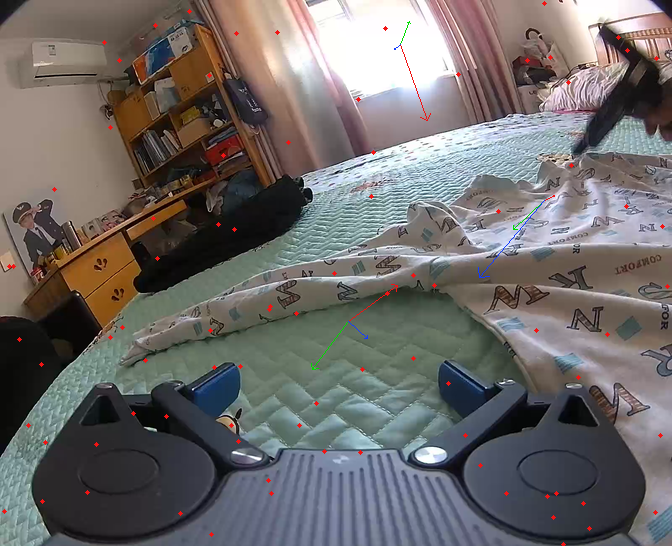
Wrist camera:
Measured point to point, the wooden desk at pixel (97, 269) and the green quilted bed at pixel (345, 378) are 53 inches apart.
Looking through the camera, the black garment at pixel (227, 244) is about 21 inches away.
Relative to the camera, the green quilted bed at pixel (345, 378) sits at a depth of 7 inches.
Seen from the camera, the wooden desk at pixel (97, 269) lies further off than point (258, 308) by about 30 inches.
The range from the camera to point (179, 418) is 3 inches.
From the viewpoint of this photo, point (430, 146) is 40 inches away.
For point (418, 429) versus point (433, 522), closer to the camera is point (433, 522).
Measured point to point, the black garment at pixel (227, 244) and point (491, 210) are 17 inches apart.
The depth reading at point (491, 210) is 11 inches.
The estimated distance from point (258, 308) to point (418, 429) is 7 inches.
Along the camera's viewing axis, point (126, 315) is 19 inches out.
